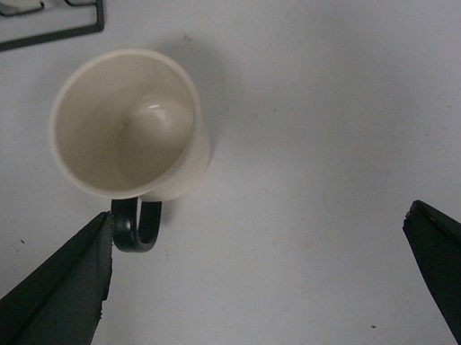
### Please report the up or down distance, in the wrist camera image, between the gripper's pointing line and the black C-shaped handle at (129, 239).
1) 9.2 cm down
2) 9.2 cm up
1) 9.2 cm down

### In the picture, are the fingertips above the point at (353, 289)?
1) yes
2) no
1) yes

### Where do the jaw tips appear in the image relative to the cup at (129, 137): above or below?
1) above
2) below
2) below

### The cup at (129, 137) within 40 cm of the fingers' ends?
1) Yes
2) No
1) Yes

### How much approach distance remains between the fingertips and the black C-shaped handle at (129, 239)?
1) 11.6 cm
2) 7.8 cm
2) 7.8 cm

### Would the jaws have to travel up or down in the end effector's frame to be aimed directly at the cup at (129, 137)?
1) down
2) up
1) down

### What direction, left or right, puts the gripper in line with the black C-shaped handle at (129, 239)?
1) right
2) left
2) left

